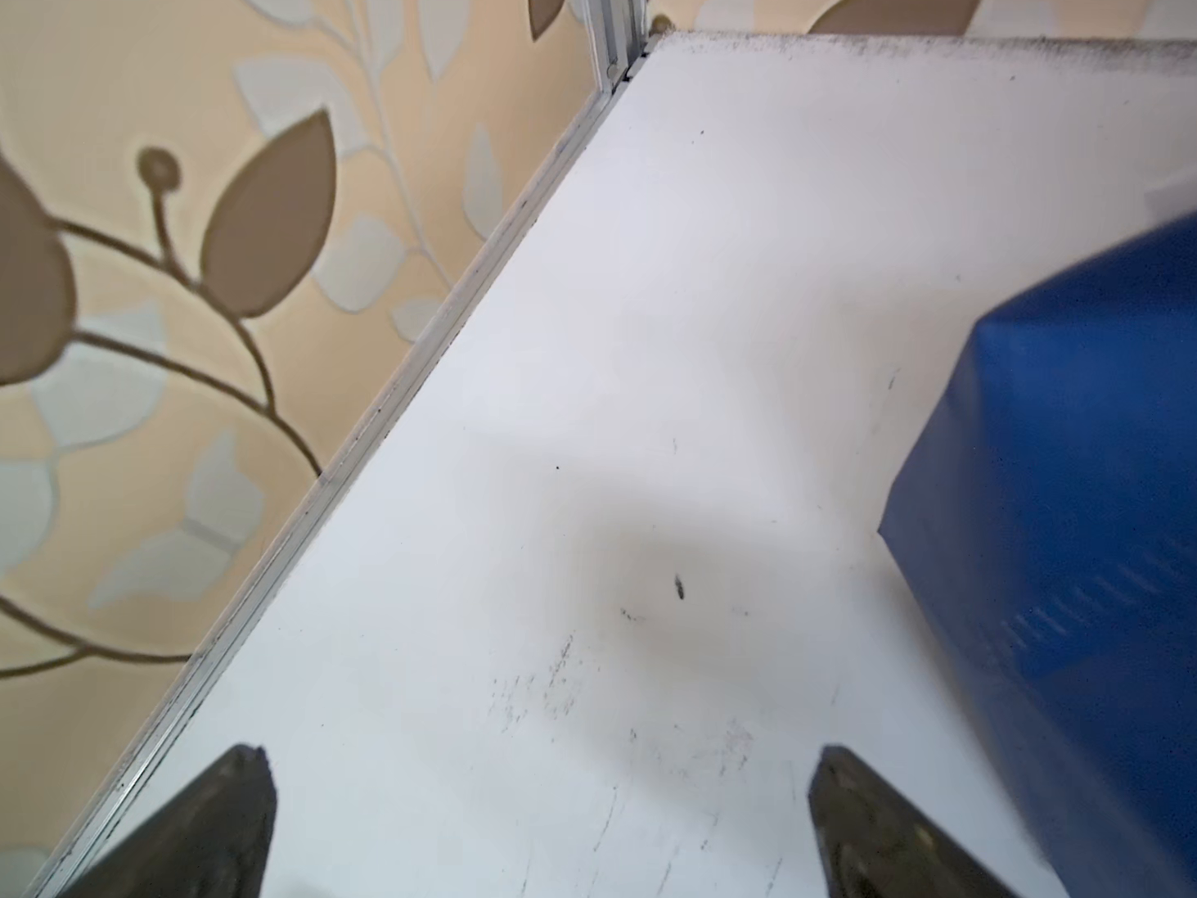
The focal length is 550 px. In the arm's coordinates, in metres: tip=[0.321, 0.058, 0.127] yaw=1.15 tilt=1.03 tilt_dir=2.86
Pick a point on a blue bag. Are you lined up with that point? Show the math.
Blue bag: pixel (1132, 529)
Going straight down, the gripper lands at: (619, 798)
Offset right in the image ≈ 0.105 m
Offset up in the image ≈ 0.034 m
Image right, in the arm's axes = (cos(yaw), sin(yaw)) = (cos(1.15), sin(1.15)) = (0.408, 0.913)
Image up, in the arm's axes = (-sin(yaw), cos(yaw)) = (-0.913, 0.408)
Move = offset right · image right + offset up · image up = 0.105 · (0.408, 0.913) + 0.034 · (-0.913, 0.408) = (0.012, 0.110) m
Target = tip + move = (0.321, 0.058) + (0.012, 0.110) = (0.333, 0.168) m
Length of the move = √(0.012² + 0.110²) = 0.111 m
Lined up (within 0.02 m)? 0.111 ≥ 0.02, so no
